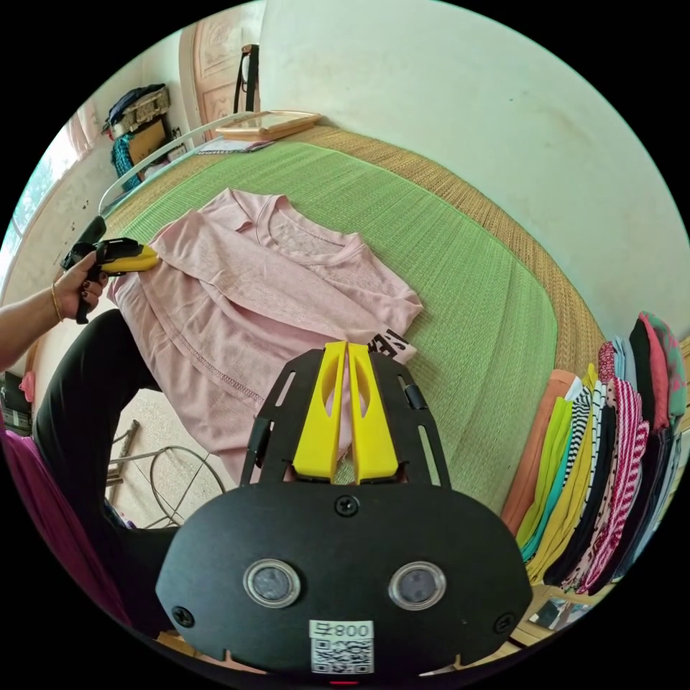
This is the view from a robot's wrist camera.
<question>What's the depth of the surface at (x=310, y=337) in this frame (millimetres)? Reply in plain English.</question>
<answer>The camera sees the surface at (x=310, y=337) at a depth of 342mm.</answer>
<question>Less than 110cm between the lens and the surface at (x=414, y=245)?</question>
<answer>Yes</answer>
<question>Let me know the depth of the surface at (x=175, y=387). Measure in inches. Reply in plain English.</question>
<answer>In camera coordinates, the surface at (x=175, y=387) has a depth of 11.0in.</answer>
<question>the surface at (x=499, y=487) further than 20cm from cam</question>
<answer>Yes</answer>
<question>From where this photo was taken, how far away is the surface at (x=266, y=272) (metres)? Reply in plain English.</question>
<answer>In camera coordinates, the surface at (x=266, y=272) has a depth of 0.380m.</answer>
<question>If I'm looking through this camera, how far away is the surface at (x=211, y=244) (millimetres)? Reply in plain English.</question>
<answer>The surface at (x=211, y=244) has a depth from the camera of 378mm.</answer>
